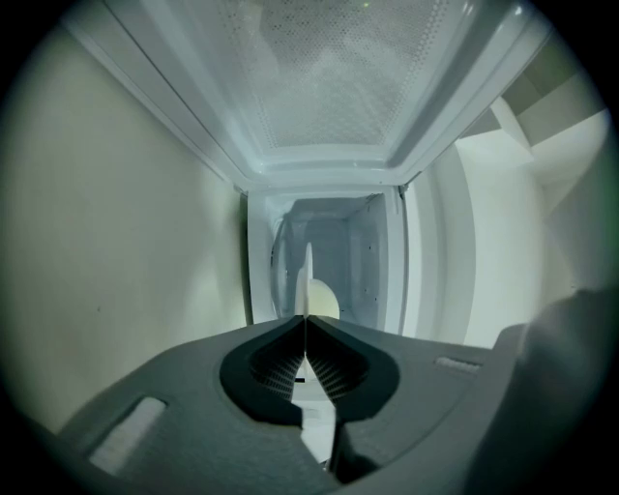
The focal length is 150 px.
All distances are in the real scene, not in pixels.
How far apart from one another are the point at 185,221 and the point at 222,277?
89mm

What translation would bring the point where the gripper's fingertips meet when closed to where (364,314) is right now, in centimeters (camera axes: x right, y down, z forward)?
(13.6, 12.5, 22.9)

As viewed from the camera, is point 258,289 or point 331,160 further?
point 258,289

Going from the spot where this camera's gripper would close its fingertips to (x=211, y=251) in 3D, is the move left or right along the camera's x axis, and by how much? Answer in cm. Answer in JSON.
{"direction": "left", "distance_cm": 11.9}

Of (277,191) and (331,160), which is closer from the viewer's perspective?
(331,160)

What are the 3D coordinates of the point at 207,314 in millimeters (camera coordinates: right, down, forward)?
(-112, 78, 135)

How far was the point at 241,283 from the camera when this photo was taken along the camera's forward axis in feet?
0.703

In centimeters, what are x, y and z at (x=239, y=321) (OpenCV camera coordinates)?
(-10.5, 11.7, 19.7)

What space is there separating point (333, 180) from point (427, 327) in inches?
30.72

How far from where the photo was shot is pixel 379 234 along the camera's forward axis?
222 mm

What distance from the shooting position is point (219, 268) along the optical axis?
0.165 metres

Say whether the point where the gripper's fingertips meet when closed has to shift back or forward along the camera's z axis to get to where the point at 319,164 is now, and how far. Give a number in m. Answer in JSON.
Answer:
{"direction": "forward", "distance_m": 0.039}

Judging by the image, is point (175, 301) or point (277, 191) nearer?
point (175, 301)

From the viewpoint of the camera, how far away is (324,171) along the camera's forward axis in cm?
15.9

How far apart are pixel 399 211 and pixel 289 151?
174 mm

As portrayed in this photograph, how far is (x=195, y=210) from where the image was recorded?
12.2 cm

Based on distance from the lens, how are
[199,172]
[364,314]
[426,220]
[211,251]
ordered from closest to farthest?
1. [199,172]
2. [211,251]
3. [364,314]
4. [426,220]

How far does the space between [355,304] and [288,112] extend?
0.446 m

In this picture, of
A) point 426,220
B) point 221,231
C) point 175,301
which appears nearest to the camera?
point 175,301

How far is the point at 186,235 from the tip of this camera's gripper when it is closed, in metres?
0.135

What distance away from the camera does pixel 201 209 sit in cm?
13.0

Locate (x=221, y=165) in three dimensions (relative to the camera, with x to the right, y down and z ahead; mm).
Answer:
(-93, -85, 131)

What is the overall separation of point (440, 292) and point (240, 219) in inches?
32.35

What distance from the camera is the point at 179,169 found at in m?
0.095

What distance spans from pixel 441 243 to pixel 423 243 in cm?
11.2

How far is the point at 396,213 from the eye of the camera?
195 mm

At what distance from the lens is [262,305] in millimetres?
205
